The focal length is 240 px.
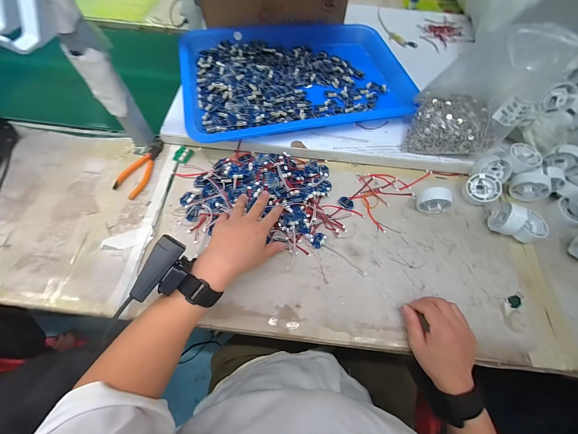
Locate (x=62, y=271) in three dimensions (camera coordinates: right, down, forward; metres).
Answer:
(-0.358, 0.087, 0.385)

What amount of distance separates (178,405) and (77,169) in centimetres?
92.8

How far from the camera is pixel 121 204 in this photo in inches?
17.32

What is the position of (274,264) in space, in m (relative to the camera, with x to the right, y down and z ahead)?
(-0.024, 0.078, 0.398)

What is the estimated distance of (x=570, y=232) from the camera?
1.393 ft

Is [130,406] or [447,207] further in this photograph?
[447,207]

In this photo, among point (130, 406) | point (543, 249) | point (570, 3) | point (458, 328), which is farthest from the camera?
point (570, 3)

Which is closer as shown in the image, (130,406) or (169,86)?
(130,406)

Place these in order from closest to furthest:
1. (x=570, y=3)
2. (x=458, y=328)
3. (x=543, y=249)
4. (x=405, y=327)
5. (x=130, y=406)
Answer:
(x=130, y=406), (x=458, y=328), (x=405, y=327), (x=543, y=249), (x=570, y=3)

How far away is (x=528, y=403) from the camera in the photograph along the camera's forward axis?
1.597ft

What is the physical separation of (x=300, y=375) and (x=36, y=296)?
16.50 inches

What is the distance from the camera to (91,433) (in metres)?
0.19

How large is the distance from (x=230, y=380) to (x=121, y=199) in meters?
0.38

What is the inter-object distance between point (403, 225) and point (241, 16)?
0.60m

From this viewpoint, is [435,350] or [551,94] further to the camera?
[551,94]

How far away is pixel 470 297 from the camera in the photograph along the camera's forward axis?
378mm

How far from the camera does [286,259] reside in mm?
399

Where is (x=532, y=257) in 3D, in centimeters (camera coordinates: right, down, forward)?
(40.8, 6.8, 40.9)

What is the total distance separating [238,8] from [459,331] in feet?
2.46

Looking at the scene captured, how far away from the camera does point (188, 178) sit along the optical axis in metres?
0.47

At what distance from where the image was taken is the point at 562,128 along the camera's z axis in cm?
45.4

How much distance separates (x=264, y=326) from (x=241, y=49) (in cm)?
61.2

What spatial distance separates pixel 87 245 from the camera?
15.94 inches
